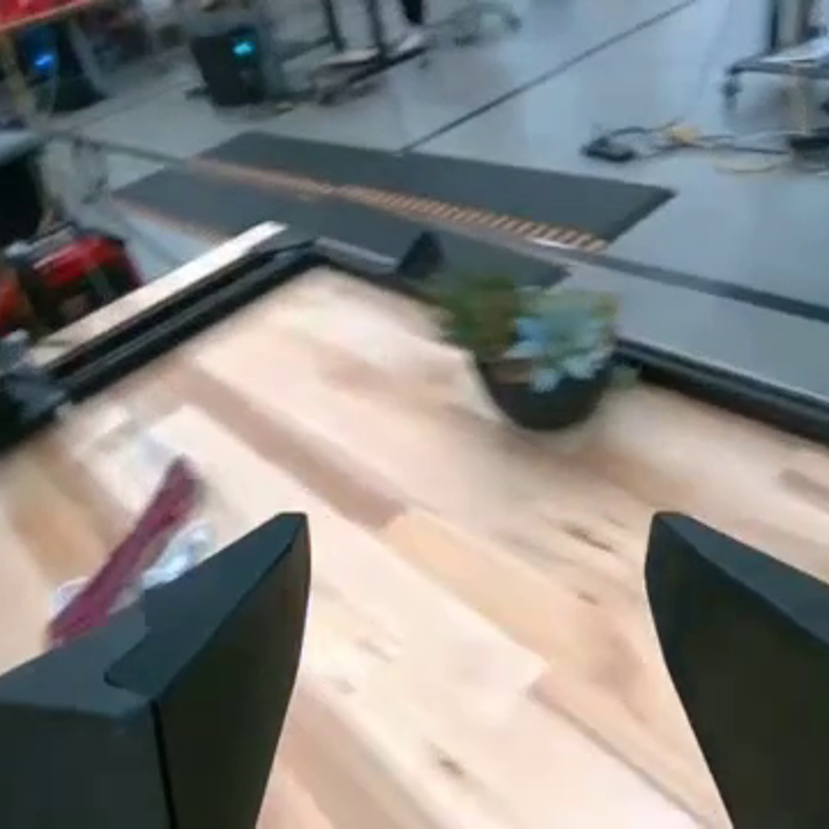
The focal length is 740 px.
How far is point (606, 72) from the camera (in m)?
4.204
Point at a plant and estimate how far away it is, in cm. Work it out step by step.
Location: (537, 332)
Endpoints: (442, 319), (610, 349)
Size in the image = sqrt((610 - 442)^2 + (349 - 319)^2) = 171 px
Real size: about 11.8 cm
Depth = focal length * real size / size in the image = 740 * 11.8 / 171 = 51.1 cm
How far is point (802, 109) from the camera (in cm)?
310.4
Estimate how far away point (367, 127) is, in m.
4.417
